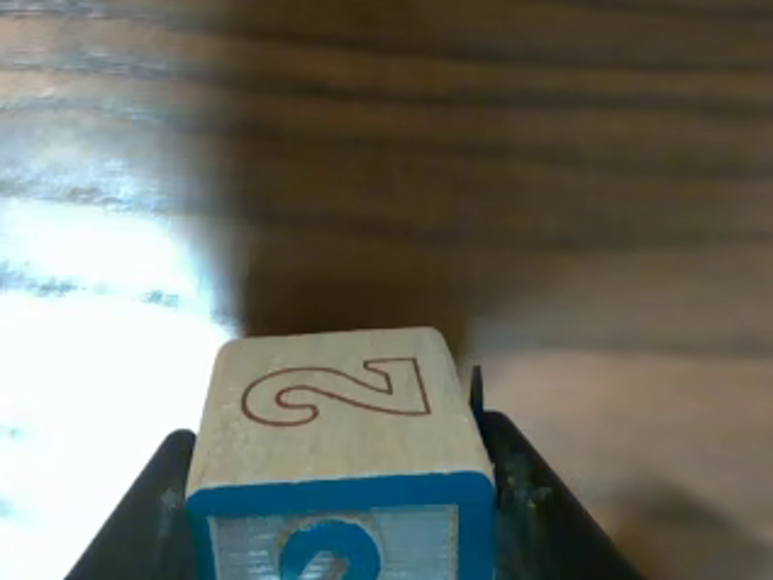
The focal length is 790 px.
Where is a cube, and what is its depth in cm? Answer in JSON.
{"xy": [340, 486], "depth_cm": 7.4}
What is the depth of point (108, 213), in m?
0.11
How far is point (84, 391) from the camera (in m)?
0.12
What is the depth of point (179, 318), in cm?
11.3
